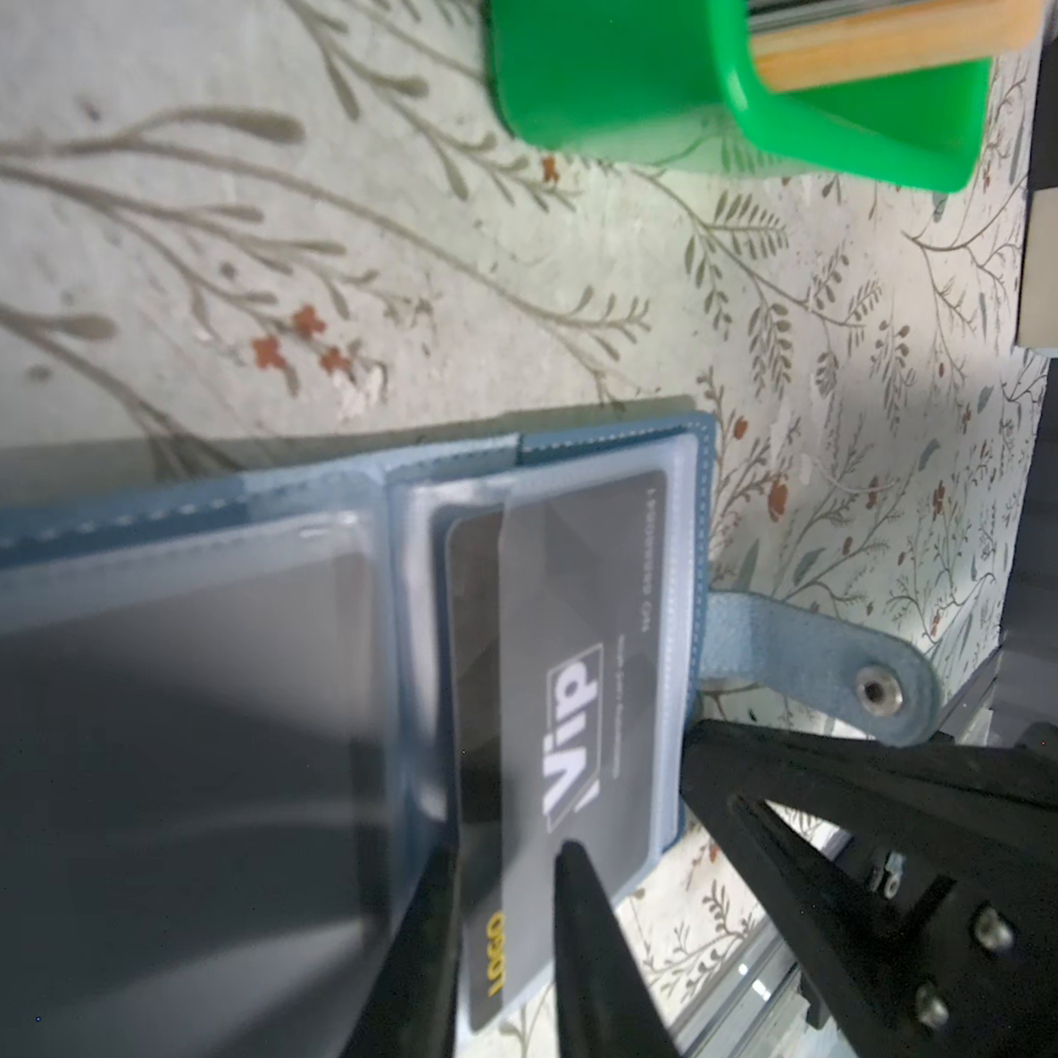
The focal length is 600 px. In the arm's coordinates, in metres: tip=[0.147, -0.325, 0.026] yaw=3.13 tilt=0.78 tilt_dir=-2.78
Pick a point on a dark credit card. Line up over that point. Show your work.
Dark credit card: pixel (576, 686)
Spot straight below the gripper: (481, 868)
Offset right in the image ≈ 0.023 m
Offset up in the image ≈ 0.022 m
Image right, in the arm's axes = (cos(yaw), sin(yaw)) = (cos(3.13), sin(3.13)) = (-1.000, 0.012)
Image up, in the arm's axes = (-sin(yaw), cos(yaw)) = (-0.012, -1.000)
Move = offset right × image right + offset up × image up = 0.023 × (-1.000, 0.012) + 0.022 × (-0.012, -1.000) = (-0.023, -0.022) m
New position = tip + move = (0.147, -0.325) + (-0.023, -0.022) = (0.124, -0.347) m
Length of the move = √((-0.023)² + (-0.022)²) = 0.032 m
Lined up to begin with (within 0.02 m)? 0.032 ≥ 0.02, so no
